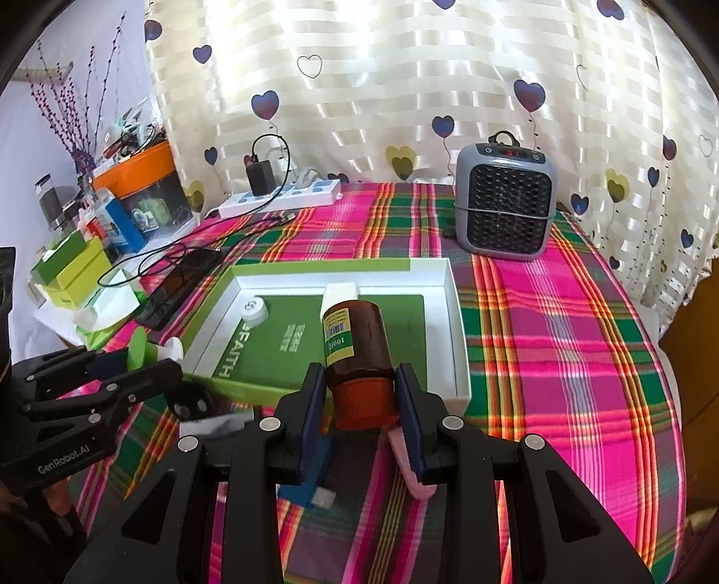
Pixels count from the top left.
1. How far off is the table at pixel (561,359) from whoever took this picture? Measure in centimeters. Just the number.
18.5
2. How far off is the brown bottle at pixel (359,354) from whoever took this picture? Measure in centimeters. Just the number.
11.3
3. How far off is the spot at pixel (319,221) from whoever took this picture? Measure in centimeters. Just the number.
41.5
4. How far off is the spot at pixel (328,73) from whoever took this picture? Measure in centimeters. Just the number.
37.2
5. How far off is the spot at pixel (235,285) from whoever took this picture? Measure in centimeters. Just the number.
30.0
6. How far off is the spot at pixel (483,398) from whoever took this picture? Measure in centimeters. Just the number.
18.0
